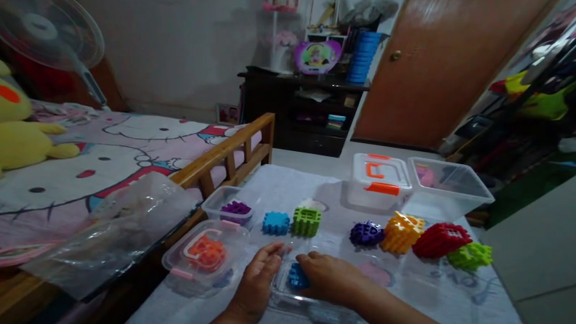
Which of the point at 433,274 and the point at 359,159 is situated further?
the point at 359,159

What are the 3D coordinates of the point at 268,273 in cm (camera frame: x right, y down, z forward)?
(-2.8, 20.6, 28.2)

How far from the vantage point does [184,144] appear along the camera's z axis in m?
0.996

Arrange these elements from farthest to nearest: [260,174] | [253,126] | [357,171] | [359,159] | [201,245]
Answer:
1. [253,126]
2. [260,174]
3. [359,159]
4. [357,171]
5. [201,245]

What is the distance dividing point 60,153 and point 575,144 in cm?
206.7

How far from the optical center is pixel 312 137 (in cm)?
196.7

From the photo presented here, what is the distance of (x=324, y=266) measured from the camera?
0.950 ft

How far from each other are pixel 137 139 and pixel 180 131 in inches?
7.28

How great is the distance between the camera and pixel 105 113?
127.2 centimetres

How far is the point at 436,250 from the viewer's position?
0.403m

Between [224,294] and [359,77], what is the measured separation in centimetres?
193.7

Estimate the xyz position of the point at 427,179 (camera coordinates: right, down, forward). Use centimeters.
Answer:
(77.4, 13.2, 125.9)

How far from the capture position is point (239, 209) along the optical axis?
0.452 metres

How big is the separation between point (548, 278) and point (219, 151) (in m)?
1.300

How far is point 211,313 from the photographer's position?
0.289 metres

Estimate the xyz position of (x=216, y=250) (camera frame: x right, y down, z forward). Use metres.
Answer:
(-0.122, 0.198, 0.349)

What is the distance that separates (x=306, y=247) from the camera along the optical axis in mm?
429

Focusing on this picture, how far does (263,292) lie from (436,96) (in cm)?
243.2

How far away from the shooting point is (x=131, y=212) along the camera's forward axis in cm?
38.9

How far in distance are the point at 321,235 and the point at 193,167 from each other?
37.4 cm

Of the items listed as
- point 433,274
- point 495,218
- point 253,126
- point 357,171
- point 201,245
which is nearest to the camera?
point 201,245

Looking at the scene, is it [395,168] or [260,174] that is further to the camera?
[260,174]

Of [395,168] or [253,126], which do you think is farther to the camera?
[253,126]
